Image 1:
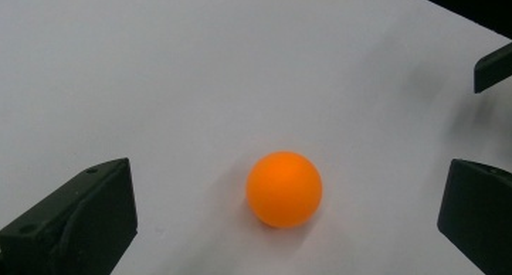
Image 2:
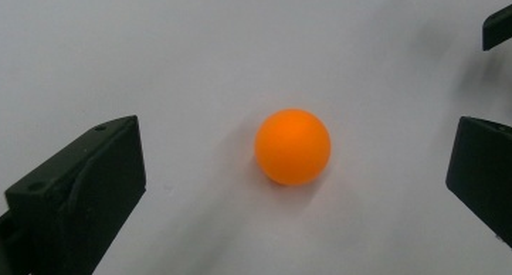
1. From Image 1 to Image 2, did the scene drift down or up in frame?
Up.
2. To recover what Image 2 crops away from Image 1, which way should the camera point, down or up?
Up.
